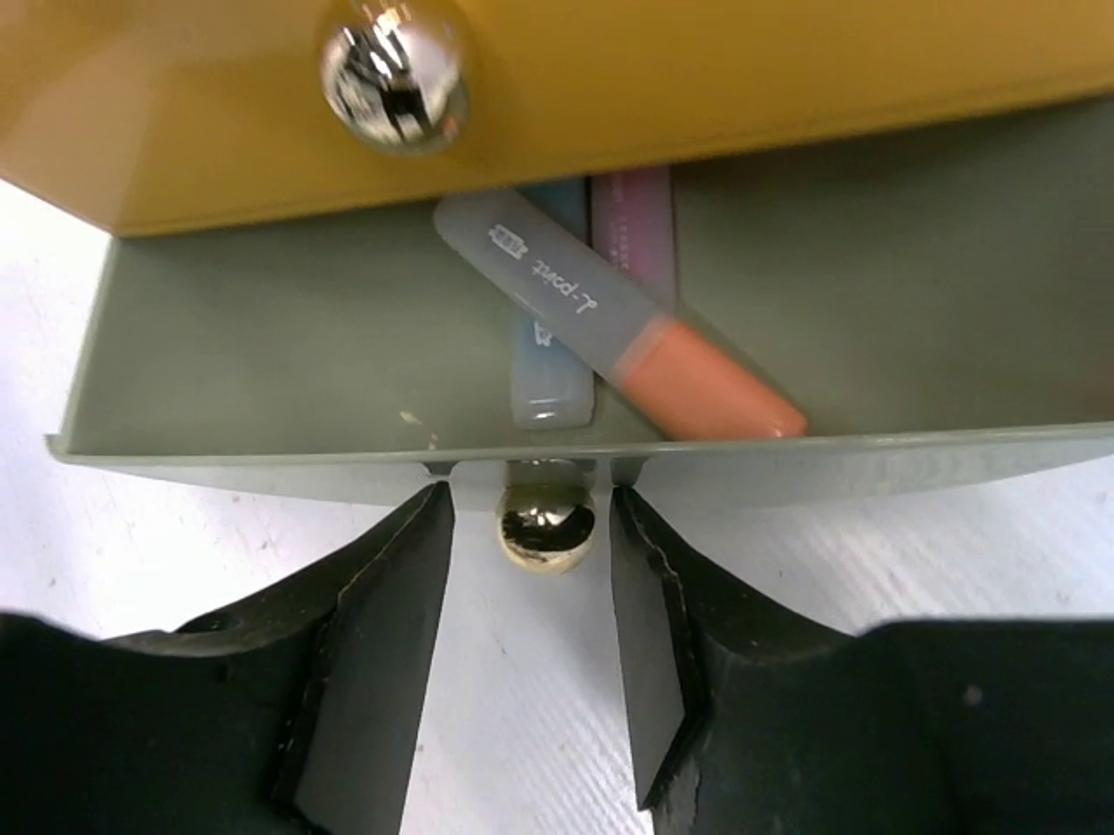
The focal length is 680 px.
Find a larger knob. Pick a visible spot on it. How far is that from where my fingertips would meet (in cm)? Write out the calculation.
Where the fingertips would meet: at (528, 503), depth ≈ 14.9 cm
Larger knob: at (392, 65), depth ≈ 8.9 cm
Forward = object depth - fingertip depth = 8.9 - 14.9 = -6.0 cm
Right of the fingertips ≈ -1.5 cm
Down from the fingertips ≈ -6.4 cm
Distance = √(forward² + right² + down²) = √((-6.0)² + (-1.5)² + (-6.4)²) = 8.9 cm
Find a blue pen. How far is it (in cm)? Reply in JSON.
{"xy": [550, 381], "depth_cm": 19.0}
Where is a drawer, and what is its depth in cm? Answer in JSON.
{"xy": [157, 113], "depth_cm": 11.9}
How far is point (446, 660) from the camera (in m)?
0.213
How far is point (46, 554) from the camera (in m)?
0.279
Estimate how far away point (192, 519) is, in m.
0.259
